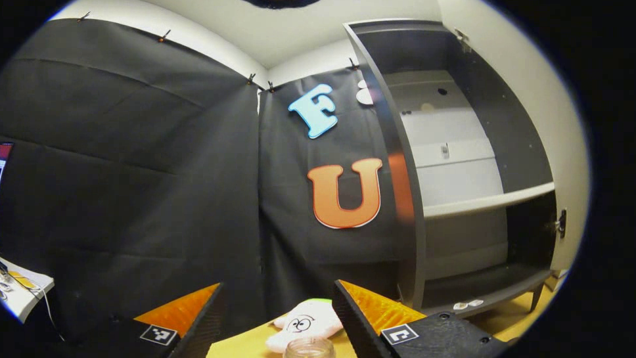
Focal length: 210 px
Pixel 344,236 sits 29 inches from the camera.
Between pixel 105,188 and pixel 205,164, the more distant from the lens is pixel 205,164.
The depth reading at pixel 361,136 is 34 inches.
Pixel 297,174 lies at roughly 36 inches from the camera.
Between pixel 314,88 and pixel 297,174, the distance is 22 inches.
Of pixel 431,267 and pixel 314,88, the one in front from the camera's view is pixel 431,267.
